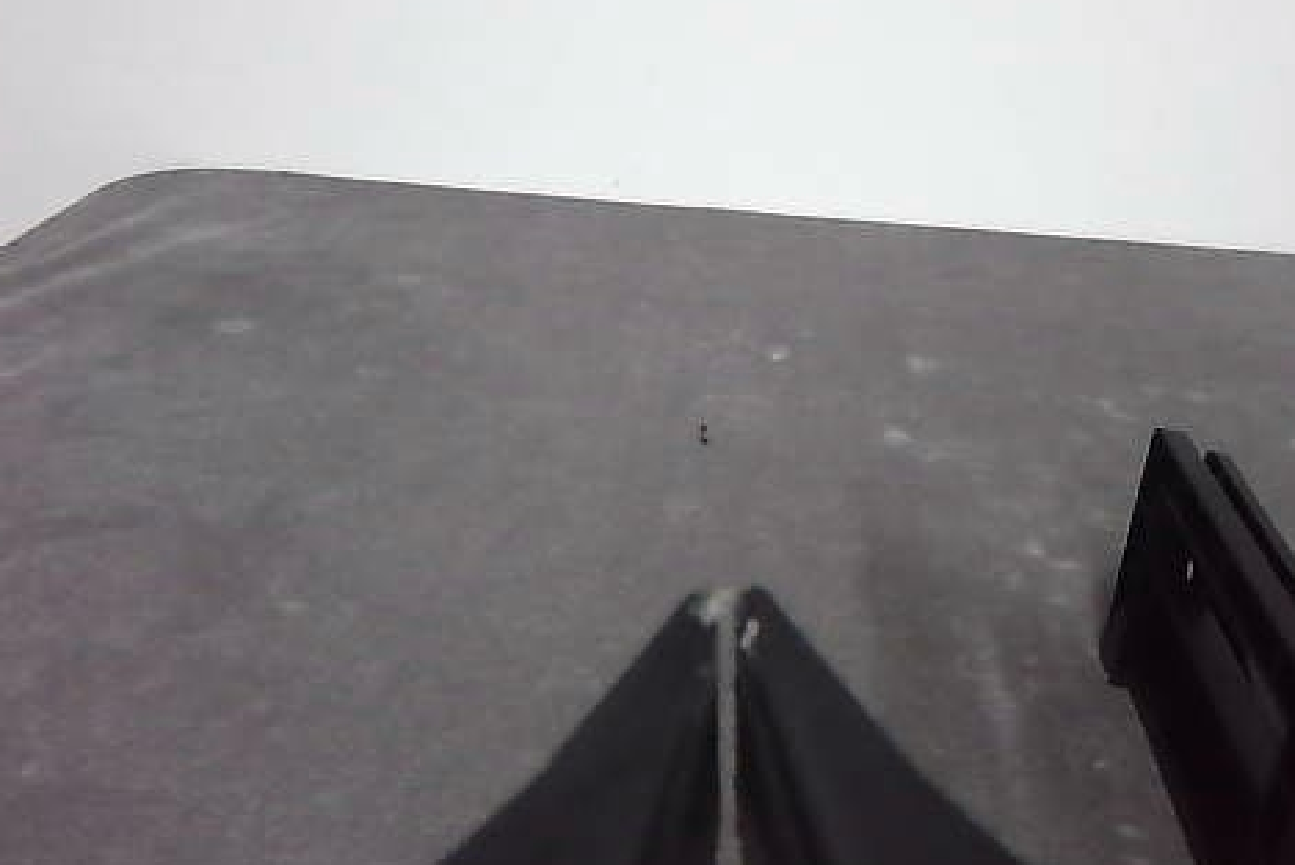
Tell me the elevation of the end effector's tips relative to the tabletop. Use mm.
157 millimetres.
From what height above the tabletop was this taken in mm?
232 millimetres.
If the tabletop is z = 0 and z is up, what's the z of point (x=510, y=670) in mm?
0 millimetres.
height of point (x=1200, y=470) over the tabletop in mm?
80 millimetres.
